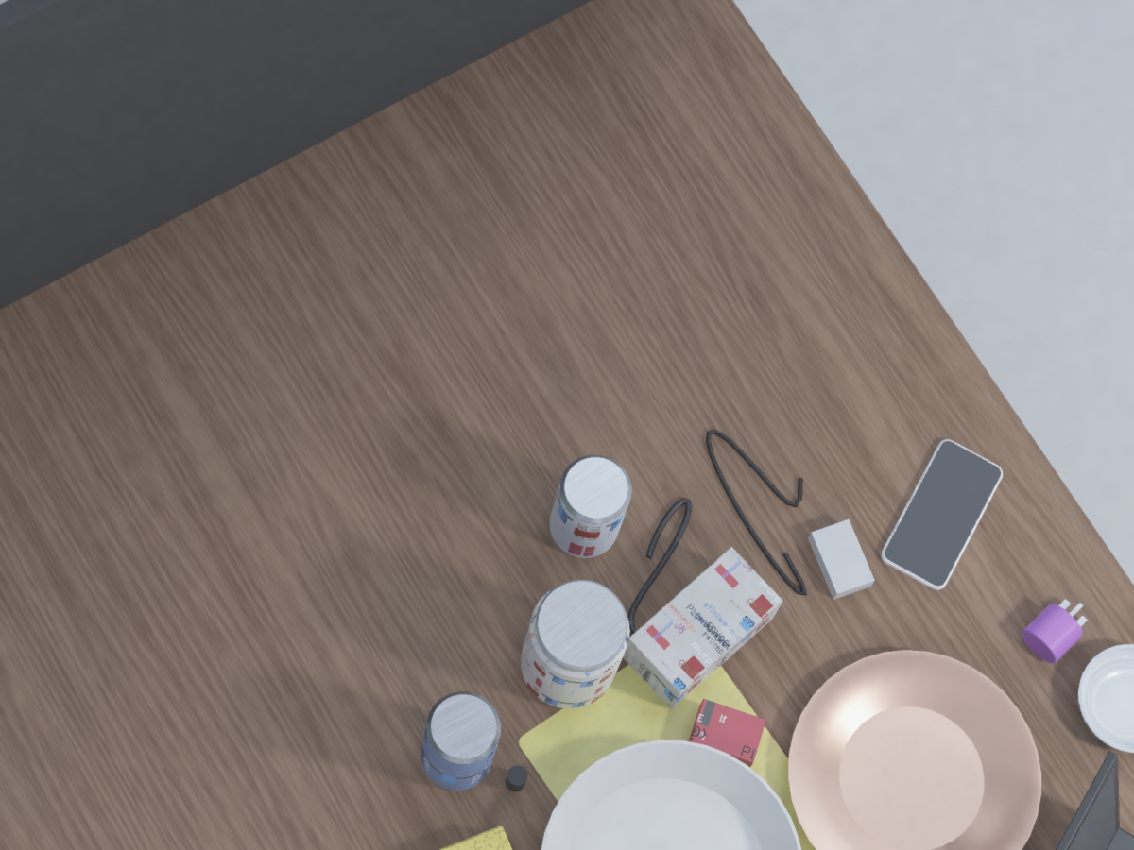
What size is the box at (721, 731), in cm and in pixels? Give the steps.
Physical size: about 6.1 cm
Endpoints: (695, 722), (757, 743)
Size in the image = sqrt((757 - 695)^2 + (743 - 722)^2) = 65 px
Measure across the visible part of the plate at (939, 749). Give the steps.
Physical size: about 23.2 cm
Endpoints: (790, 749), (1037, 749)
Size in the image = 1037 - 790 = 247 px
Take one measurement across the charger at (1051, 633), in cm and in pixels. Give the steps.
Physical size: about 6.4 cm
Endpoints: (1034, 651), (1081, 604)
Size in the image = sqrt((1081 - 1034)^2 + (651 - 604)^2) = 66 px
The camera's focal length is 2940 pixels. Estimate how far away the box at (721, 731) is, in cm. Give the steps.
Depth = focal length * physical size / size in the image = 2940 * 6.1 / 65 = 275.9 cm
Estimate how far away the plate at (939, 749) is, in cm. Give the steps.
Depth = focal length * physical size / size in the image = 2940 * 23.2 / 247 = 276.1 cm
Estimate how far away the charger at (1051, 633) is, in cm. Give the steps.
Depth = focal length * physical size / size in the image = 2940 * 6.4 / 66 = 285.1 cm
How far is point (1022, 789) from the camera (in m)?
2.727
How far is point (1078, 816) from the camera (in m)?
2.544
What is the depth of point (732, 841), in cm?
269.8
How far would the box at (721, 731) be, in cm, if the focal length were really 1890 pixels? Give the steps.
Depth = focal length * physical size / size in the image = 1890 * 6.1 / 65 = 177.4 cm
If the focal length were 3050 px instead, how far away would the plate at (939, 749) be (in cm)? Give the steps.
Depth = focal length * physical size / size in the image = 3050 * 23.2 / 247 = 286.5 cm
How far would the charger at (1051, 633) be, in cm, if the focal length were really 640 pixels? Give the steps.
Depth = focal length * physical size / size in the image = 640 * 6.4 / 66 = 62.1 cm
